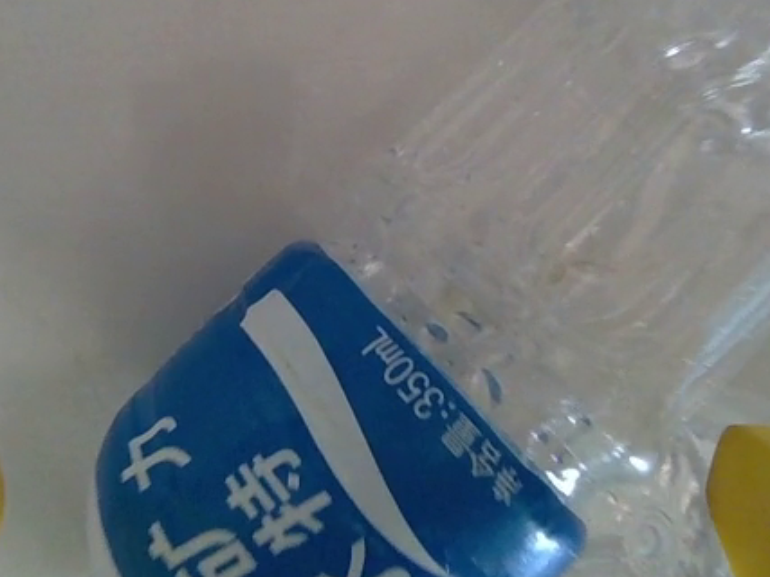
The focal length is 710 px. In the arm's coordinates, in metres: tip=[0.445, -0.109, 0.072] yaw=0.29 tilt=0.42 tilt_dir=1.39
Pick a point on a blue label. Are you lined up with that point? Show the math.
Blue label: at (300, 482)
Going straight down, the gripper lands at: (352, 466)
Gap right in the image ≈ -0.008 m
Gap up in the image ≈ 0.002 m
Image right, in the arm's axes = (cos(yaw), sin(yaw)) = (cos(0.29), sin(0.29)) = (0.958, 0.286)
Image up, in the arm's axes = (-sin(yaw), cos(yaw)) = (-0.286, 0.958)
Move = gap right · image right + gap up · image up = -0.008 · (0.958, 0.286) + 0.002 · (-0.286, 0.958) = (-0.008, 0.000) m
Target = tip + move = (0.445, -0.109) + (-0.008, 0.000) = (0.437, -0.109) m
Distance to move = √((-0.008)² + 0.000²) = 0.008 m
Lined up (within 0.02 m)? 0.008 < 0.02, so yes
